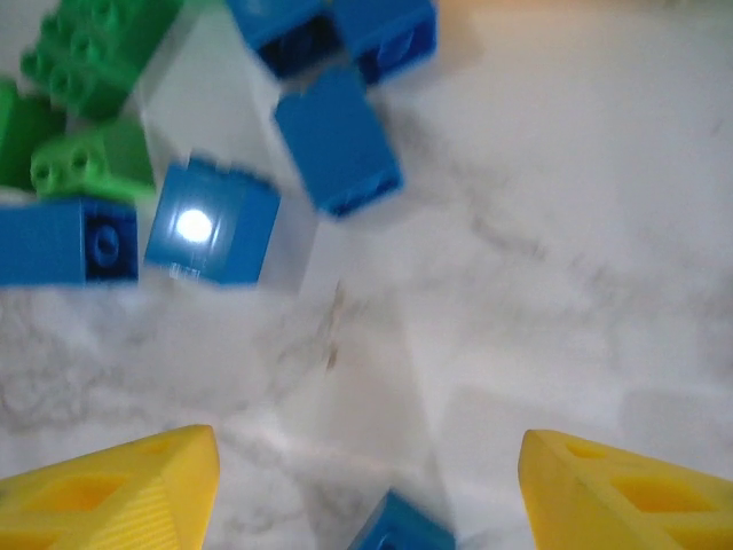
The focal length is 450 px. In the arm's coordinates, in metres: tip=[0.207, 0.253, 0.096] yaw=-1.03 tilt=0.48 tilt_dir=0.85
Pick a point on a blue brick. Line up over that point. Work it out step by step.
Blue brick: pixel (332, 131)
Going straight down, the gripper lands at: (404, 376)
Gap right in the image ≈ -0.021 m
Gap up in the image ≈ 0.086 m
Image right, in the arm's axes = (cos(yaw), sin(yaw)) = (cos(-1.03), sin(-1.03)) = (0.515, -0.857)
Image up, in the arm's axes = (-sin(yaw), cos(yaw)) = (0.857, 0.515)
Move = gap right × image right + gap up × image up = -0.021 × (0.515, -0.857) + 0.086 × (0.857, 0.515) = (0.063, 0.062) m
Goal = tip + move = (0.207, 0.253) + (0.063, 0.062) = (0.270, 0.315) m
Length of the move = √(0.063² + 0.062²) = 0.088 m
Lined up to begin with (within 0.02 m)? 0.088 ≥ 0.02, so no
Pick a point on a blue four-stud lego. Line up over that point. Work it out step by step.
Blue four-stud lego: pixel (80, 241)
Going straight down, the gripper lands at: (404, 376)
Gap right in the image ≈ -0.114 m
Gap up in the image ≈ 0.051 m
Image right, in the arm's axes = (cos(yaw), sin(yaw)) = (cos(-1.03), sin(-1.03)) = (0.515, -0.857)
Image up, in the arm's axes = (-sin(yaw), cos(yaw)) = (0.857, 0.515)
Move = gap right × image right + gap up × image up = -0.114 × (0.515, -0.857) + 0.051 × (0.857, 0.515) = (-0.015, 0.124) m
Goal = tip + move = (0.207, 0.253) + (-0.015, 0.124) = (0.192, 0.377) m
Length of the move = √((-0.015)² + 0.124²) = 0.125 m
Lined up to begin with (within 0.02 m)? 0.125 ≥ 0.02, so no
